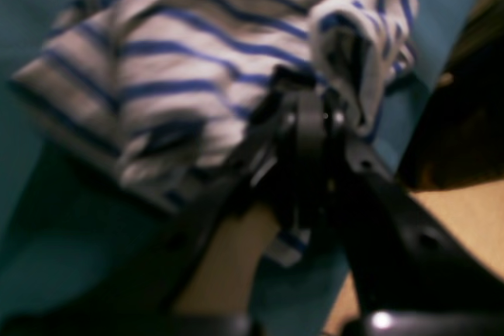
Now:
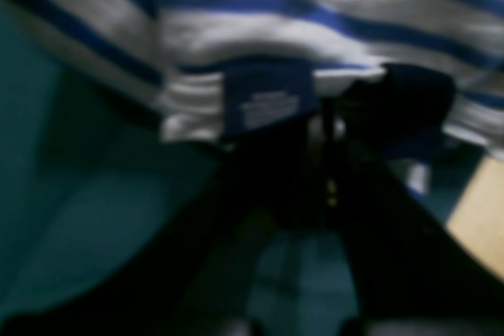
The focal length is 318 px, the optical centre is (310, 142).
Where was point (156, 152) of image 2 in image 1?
[104, 217]
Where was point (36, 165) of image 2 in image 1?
[10, 225]
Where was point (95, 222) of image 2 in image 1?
[44, 273]
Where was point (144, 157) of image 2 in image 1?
[94, 221]
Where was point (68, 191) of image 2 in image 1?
[29, 246]
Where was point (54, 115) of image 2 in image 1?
[33, 188]
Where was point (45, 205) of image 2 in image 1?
[8, 257]
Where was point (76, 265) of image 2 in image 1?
[20, 310]
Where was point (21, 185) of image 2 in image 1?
out of view
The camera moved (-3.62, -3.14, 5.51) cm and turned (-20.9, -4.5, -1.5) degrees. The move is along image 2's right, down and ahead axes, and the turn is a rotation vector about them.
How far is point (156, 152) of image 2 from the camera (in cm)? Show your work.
In image 1: (104, 217)
Lens distortion: small
Without the rotation = (104, 217) rotated by (20.9, 4.5, 1.5) degrees = (140, 94)
Parallax in y = 94 − 152 = -58 px
Pixels from centre = 94 − 142 = -48 px
Depth = (focal length × move down − pixels from centre × move ahead) ÷ parallax = (318 × (-3.14) − (-48) × 5.51) ÷ (-58) = (-998.52 − (-264.48)) ÷ (-58) = -734.04 ÷ (-58) = 12.7 cm
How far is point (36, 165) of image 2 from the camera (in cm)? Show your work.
In image 1: (10, 225)
Lens distortion: too large to triangulate
Depth by eye ≈ 11.6 cm
